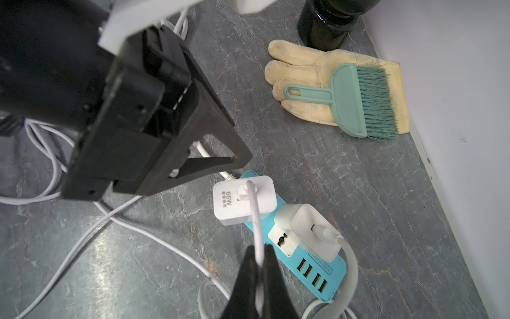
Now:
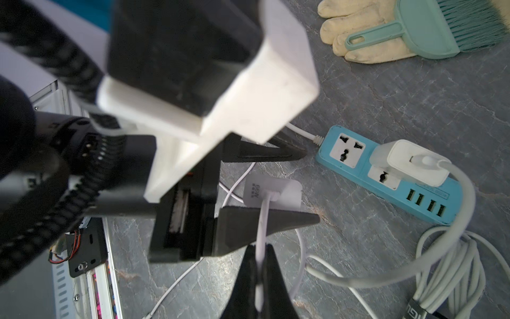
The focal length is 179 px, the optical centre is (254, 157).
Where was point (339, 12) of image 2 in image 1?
[286, 58]
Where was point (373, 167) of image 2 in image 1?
[276, 227]
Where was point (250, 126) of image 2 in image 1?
moved
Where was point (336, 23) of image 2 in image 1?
[281, 67]
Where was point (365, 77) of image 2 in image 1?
[294, 130]
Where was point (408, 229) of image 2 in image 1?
[297, 298]
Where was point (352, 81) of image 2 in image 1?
[282, 129]
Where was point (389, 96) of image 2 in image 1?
[309, 155]
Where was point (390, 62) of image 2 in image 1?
[317, 123]
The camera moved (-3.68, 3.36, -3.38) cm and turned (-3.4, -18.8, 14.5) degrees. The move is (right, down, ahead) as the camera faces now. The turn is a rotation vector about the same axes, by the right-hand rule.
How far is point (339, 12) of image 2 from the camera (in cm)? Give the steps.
Match in image 1: (286, 58)
Lens distortion: small, but non-square pixels can throw off triangulation
Estimated depth ≈ 28.9 cm
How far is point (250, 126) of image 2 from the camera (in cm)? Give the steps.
Match in image 1: it moved, so can't triangulate
Estimated depth ≈ 5.5 cm
